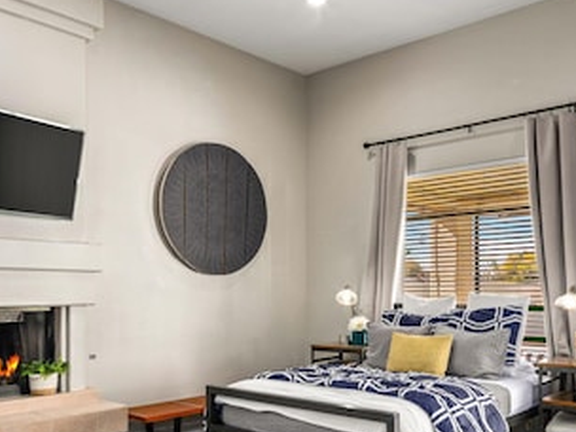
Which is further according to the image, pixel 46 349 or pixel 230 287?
pixel 230 287

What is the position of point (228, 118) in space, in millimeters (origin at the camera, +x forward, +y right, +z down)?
(5844, -514, -863)

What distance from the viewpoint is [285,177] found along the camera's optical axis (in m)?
6.29

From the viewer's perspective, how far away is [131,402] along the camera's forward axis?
4.89 meters

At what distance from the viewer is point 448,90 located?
5364 millimetres

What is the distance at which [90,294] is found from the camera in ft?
14.7

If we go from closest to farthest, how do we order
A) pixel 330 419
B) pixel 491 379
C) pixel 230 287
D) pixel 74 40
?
pixel 330 419
pixel 491 379
pixel 74 40
pixel 230 287

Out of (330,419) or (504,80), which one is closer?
(330,419)

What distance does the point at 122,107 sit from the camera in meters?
5.09

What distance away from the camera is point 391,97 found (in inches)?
228

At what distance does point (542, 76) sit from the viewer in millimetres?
4744

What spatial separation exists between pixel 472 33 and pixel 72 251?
11.8ft

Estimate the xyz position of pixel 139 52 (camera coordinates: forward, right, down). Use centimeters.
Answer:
(527, -115, -128)

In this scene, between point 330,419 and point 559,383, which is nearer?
point 330,419

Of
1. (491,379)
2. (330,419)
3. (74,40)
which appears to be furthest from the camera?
(74,40)

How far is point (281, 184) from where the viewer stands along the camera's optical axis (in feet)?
20.5

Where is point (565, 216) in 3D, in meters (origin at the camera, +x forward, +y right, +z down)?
(4.33, 2.04, 0.00)

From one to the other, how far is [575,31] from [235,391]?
3.58 m

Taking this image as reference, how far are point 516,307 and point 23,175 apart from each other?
11.3 ft

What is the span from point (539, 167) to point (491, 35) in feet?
4.09

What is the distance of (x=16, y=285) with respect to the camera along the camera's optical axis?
13.6 ft

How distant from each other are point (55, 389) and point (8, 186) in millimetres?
1374

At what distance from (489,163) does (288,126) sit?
7.18 ft
